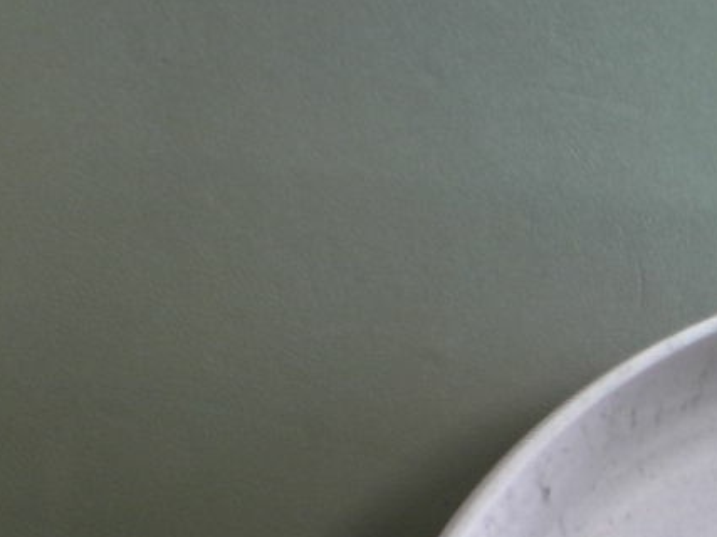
Input: camera to the point at 618,395 distance pls
Measure in centimeters. A rough figure will do.
Output: Its depth is about 16 cm.
Input: Find the distance between the point at 402,7 and the camera. Measure in centimeters. A rough figure will do.
Output: Close to 17 cm.
Input: How far back from the lens is the point at 650,380? Measure in centimeters. A rough figure will do.
Output: Its depth is about 17 cm.
Input: Along the viewing direction, how far away is the point at 402,155? Measure in centimeters. A rough figure will do.
Output: 17 cm.
Input: Given 21 cm, is the point at 7,418 nearer the camera than that? True or false?
Output: True
Input: Please compare the point at 660,207 and the point at 99,415 and say which is nearer to the camera.
Output: The point at 99,415 is closer.
